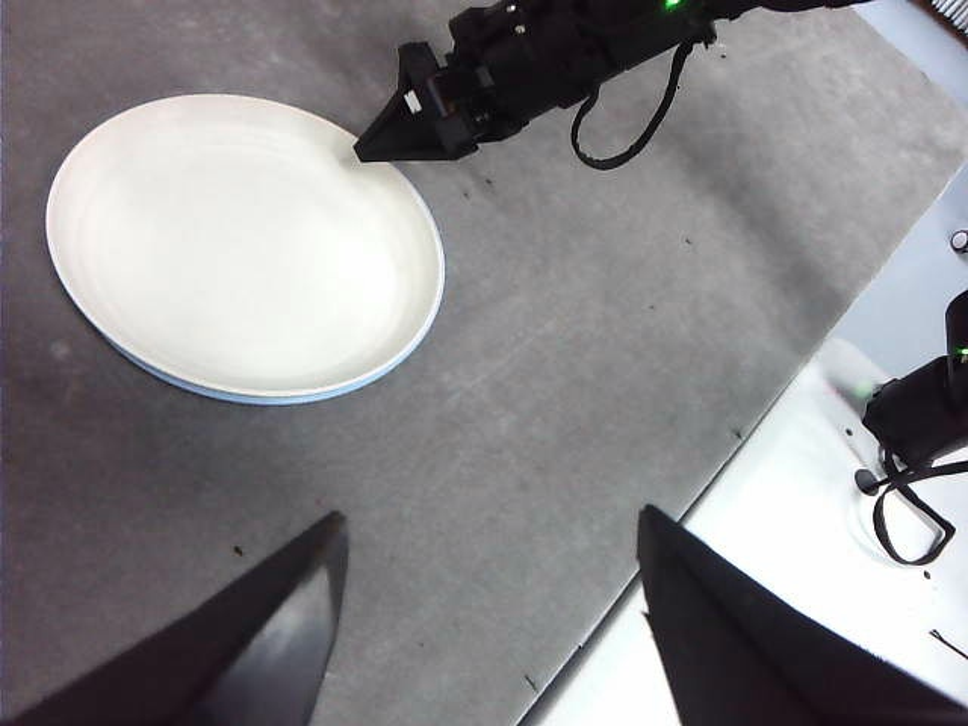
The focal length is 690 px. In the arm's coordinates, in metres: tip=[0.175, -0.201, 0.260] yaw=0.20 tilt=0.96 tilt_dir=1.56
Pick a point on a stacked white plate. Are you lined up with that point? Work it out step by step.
Stacked white plate: at (244, 244)
Going straight down, the gripper lands at: (347, 699)
Offset right in the image ≈ -0.088 m
Offset up in the image ≈ 0.233 m
Image right, in the arm's axes = (cos(yaw), sin(yaw)) = (cos(0.20), sin(0.20)) = (0.980, 0.199)
Image up, in the arm's axes = (-sin(yaw), cos(yaw)) = (-0.199, 0.980)
Move = offset right × image right + offset up × image up = -0.088 × (0.980, 0.199) + 0.233 × (-0.199, 0.980) = (-0.133, 0.211) m
Goal = tip + move = (0.175, -0.201) + (-0.133, 0.211) = (0.042, 0.010) m
Length of the move = √((-0.133)² + 0.211²) = 0.249 m
Lined up (within 0.02 m)? 0.249 ≥ 0.02, so no
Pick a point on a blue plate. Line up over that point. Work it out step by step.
Blue plate: at (198, 387)
Going straight down, the gripper lands at: (347, 699)
Offset right in the image ≈ -0.093 m
Offset up in the image ≈ 0.136 m
Image right, in the arm's axes = (cos(yaw), sin(yaw)) = (cos(0.20), sin(0.20)) = (0.980, 0.199)
Image up, in the arm's axes = (-sin(yaw), cos(yaw)) = (-0.199, 0.980)
Move = offset right × image right + offset up × image up = -0.093 × (0.980, 0.199) + 0.136 × (-0.199, 0.980) = (-0.118, 0.115) m
Goal = tip + move = (0.175, -0.201) + (-0.118, 0.115) = (0.057, -0.086) m
Length of the move = √((-0.118)² + 0.115²) = 0.165 m
Already lined up (within 0.02 m)? 0.165 ≥ 0.02, so no
